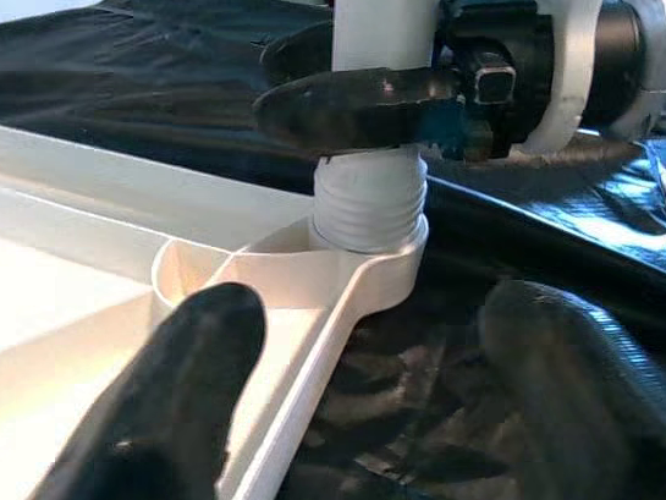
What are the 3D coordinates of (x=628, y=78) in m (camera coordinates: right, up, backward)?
(0.096, 0.056, -0.159)

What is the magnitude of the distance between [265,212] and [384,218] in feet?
0.19

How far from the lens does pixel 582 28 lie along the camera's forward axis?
5.58 inches

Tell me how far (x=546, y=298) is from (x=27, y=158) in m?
0.26

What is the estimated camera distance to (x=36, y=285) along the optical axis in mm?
199

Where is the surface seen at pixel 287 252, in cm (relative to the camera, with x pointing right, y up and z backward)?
(-1.8, -0.1, -20.2)

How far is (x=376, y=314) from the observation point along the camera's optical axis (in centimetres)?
20.1

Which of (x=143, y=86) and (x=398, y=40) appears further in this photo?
(x=143, y=86)

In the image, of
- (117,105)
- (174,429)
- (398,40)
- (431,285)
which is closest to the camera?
(174,429)

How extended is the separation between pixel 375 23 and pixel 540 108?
57 mm

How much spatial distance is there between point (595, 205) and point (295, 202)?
0.559 ft

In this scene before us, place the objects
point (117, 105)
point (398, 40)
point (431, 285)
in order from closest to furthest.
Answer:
point (398, 40) → point (431, 285) → point (117, 105)

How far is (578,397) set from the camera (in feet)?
0.23

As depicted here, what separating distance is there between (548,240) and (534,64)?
0.302ft

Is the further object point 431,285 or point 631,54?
point 431,285

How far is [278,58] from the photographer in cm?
18.9

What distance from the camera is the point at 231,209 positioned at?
221mm

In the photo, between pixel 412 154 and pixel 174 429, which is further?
pixel 412 154

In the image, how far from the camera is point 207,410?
0.222 feet

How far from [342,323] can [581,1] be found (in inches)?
4.80

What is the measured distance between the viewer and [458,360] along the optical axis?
0.18 meters

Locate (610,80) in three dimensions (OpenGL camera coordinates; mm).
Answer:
(89, 55, -157)

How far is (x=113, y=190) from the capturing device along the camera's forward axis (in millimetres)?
240
